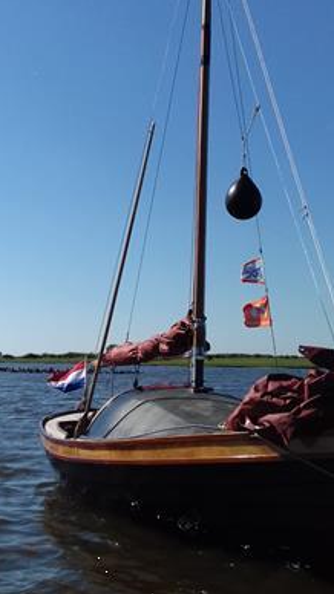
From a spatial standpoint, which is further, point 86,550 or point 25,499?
point 25,499

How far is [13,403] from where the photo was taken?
38.3 m

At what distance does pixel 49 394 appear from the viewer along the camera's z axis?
49.1 m

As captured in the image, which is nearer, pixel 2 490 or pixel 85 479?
pixel 85 479

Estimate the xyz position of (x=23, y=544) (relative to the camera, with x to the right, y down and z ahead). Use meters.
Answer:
(-2.03, 3.51, 9.90)

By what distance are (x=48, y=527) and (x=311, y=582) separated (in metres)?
4.44

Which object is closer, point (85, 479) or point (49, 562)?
point (49, 562)

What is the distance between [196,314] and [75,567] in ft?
15.5

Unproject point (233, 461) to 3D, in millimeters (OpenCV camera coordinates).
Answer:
(780, 1934, 8213)

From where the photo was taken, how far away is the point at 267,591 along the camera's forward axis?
25.7 feet

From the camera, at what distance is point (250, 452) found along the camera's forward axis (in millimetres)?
8104

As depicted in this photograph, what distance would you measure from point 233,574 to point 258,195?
649 centimetres

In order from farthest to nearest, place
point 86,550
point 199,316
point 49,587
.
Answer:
point 199,316 > point 86,550 > point 49,587

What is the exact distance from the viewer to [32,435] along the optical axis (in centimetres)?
2278

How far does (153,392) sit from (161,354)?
1.20 metres

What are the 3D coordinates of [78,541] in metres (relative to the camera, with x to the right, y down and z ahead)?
(-1.26, 3.51, 10.03)

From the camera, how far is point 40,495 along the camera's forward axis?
43.1 feet

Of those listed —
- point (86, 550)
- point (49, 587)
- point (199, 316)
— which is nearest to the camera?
point (49, 587)

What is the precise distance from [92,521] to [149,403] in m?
2.05

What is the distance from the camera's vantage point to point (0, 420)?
27693 millimetres

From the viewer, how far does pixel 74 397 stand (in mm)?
49061

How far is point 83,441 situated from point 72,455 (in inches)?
21.7

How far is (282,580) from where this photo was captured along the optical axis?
8.15 meters
